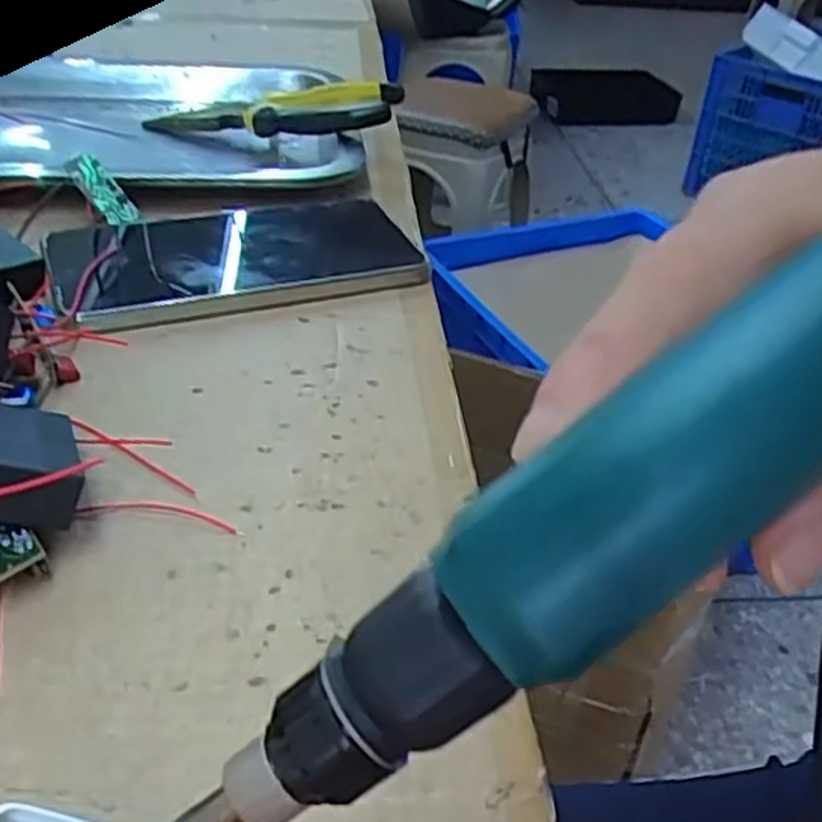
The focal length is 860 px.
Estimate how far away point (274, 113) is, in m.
0.509
